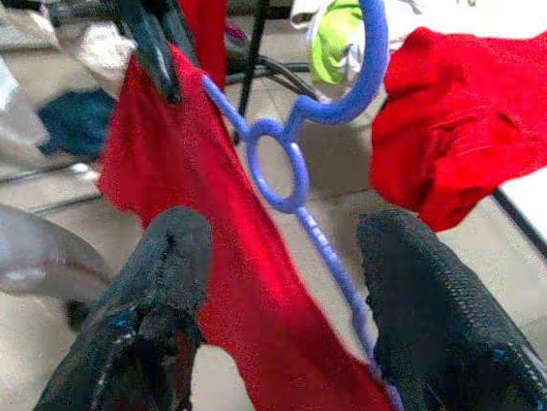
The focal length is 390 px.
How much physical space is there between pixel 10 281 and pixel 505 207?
0.54 metres

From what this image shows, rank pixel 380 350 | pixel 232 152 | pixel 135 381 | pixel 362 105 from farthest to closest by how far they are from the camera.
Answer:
pixel 232 152, pixel 362 105, pixel 380 350, pixel 135 381

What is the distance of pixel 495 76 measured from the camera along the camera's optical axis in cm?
45.2

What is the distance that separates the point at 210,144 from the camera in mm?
224

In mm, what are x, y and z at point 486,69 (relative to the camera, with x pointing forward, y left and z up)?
(454, -246, 158)

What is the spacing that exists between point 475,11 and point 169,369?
0.64 m

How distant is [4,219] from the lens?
41.2 centimetres

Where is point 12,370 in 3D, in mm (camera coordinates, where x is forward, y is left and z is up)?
(845, 579, -365)

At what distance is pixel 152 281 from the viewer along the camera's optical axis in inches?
2.67

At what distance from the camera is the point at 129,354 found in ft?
0.19

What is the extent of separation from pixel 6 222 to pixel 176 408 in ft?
1.44

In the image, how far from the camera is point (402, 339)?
78mm

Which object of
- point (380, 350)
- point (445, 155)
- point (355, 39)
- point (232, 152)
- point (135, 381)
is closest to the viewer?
point (135, 381)

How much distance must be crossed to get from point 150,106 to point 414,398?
0.807ft

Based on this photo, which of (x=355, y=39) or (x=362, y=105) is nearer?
(x=362, y=105)

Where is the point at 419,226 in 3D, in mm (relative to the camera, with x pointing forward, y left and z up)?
(86, -32, -4)

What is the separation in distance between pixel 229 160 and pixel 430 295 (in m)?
0.16

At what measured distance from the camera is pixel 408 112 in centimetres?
48.3

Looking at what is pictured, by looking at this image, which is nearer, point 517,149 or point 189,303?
point 189,303

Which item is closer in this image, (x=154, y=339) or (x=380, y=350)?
(x=154, y=339)

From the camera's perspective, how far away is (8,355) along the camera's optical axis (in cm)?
85.8

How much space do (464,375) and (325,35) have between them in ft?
1.93

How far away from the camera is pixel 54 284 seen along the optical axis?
481 mm
